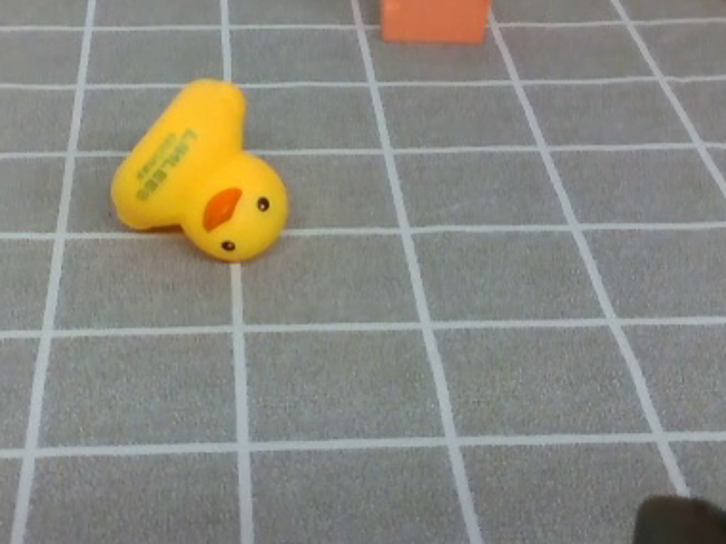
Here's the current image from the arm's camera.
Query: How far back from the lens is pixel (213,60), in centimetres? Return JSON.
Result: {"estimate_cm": 40.0}
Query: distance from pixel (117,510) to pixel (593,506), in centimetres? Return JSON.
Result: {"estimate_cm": 10.6}
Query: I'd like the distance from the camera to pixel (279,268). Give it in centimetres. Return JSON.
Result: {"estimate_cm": 31.8}
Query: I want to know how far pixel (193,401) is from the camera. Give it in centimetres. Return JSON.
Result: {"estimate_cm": 27.9}
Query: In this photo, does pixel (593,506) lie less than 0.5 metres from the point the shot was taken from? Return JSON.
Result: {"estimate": true}
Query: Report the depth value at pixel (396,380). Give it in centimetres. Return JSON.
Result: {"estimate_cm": 28.8}
